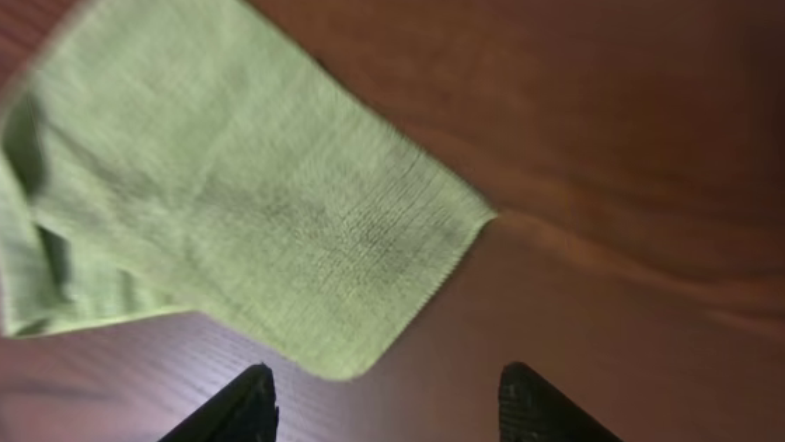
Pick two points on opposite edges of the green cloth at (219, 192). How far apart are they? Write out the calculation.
Real span: about 21.3 cm
Edge pixels: (111, 323), (320, 70)
Span in pixels = sqrt((320 - 111)^2 + (323 - 70)^2) = 328 px
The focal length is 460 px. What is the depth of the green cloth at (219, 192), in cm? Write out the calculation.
Depth = focal length * real span / span in pixels = 460 * 21.3 / 328 = 29.9 cm
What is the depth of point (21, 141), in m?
0.307
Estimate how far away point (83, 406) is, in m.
0.298
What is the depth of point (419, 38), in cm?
28.2
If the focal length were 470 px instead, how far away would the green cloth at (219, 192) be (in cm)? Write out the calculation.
Depth = focal length * real span / span in pixels = 470 * 21.3 / 328 = 30.5 cm
